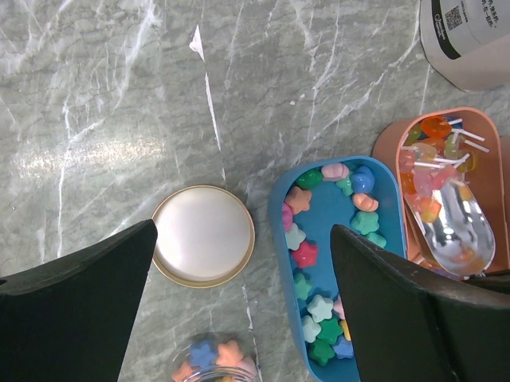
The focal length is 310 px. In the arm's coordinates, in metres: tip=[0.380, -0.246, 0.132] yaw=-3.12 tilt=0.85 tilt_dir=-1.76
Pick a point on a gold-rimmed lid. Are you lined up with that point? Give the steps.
Gold-rimmed lid: pixel (205, 230)
Where the gripper would land if lowered straight down: (215, 206)
Offset right in the image ≈ -0.007 m
Offset up in the image ≈ -0.020 m
Image right, in the arm's axes = (cos(yaw), sin(yaw)) = (cos(-3.12), sin(-3.12)) = (-1.000, -0.022)
Image up, in the arm's axes = (-sin(yaw), cos(yaw)) = (0.022, -1.000)
Move = offset right * image right + offset up * image up = -0.007 * (-1.000, -0.022) + (-0.020) * (0.022, -1.000) = (0.007, 0.020) m
New position = tip + move = (0.380, -0.246) + (0.007, 0.020) = (0.387, -0.226) m
Length of the move = sqrt(0.007^2 + 0.020^2) = 0.021 m
Lined up (within 0.02 m)? 0.021 >= 0.02, so no
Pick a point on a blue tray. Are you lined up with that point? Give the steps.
Blue tray: pixel (331, 208)
Where the gripper would land if lowered straight down: (215, 206)
Offset right in the image ≈ 0.103 m
Offset up in the image ≈ -0.002 m
Image right, in the arm's axes = (cos(yaw), sin(yaw)) = (cos(-3.12), sin(-3.12)) = (-1.000, -0.022)
Image up, in the arm's axes = (-sin(yaw), cos(yaw)) = (0.022, -1.000)
Move = offset right * image right + offset up * image up = 0.103 * (-1.000, -0.022) + (-0.002) * (0.022, -1.000) = (-0.103, 0.000) m
New position = tip + move = (0.380, -0.246) + (-0.103, 0.000) = (0.277, -0.246) m
Length of the move = sqrt((-0.103)^2 + 0.000^2) = 0.103 m
Lined up (within 0.02 m)? 0.103 >= 0.02, so no
